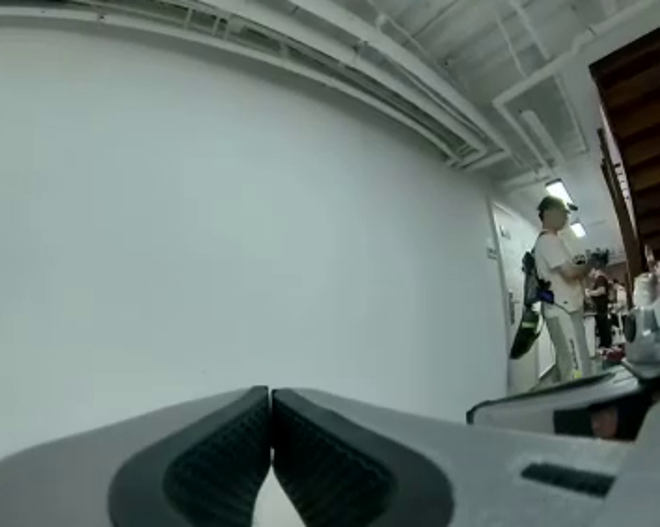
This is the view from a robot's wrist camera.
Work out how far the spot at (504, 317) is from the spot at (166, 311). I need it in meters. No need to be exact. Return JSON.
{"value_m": 2.9}
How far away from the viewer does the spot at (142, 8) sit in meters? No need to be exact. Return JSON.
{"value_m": 0.9}
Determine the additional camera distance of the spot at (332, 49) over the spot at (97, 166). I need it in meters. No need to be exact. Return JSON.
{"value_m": 0.5}
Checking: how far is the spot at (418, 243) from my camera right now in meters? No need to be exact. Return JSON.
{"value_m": 1.9}
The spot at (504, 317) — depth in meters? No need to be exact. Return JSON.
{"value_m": 2.6}
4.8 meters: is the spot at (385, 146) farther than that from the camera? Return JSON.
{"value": false}
